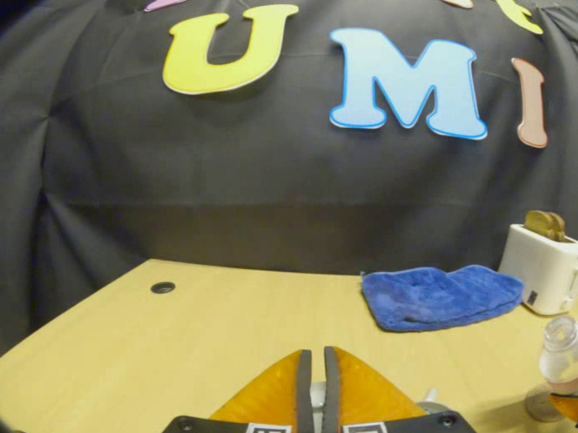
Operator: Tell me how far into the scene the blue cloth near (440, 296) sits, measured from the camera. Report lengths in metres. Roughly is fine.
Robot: The blue cloth near (440, 296) sits about 0.46 metres away.
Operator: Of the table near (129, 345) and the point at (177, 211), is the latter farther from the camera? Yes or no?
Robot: Yes.
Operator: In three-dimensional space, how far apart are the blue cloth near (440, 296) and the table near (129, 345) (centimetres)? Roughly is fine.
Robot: Roughly 59 centimetres.
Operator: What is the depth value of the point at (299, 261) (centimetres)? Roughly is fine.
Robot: Roughly 64 centimetres.
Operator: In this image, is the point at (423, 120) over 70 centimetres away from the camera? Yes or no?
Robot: No.
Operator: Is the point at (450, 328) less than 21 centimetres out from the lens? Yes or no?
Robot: No.
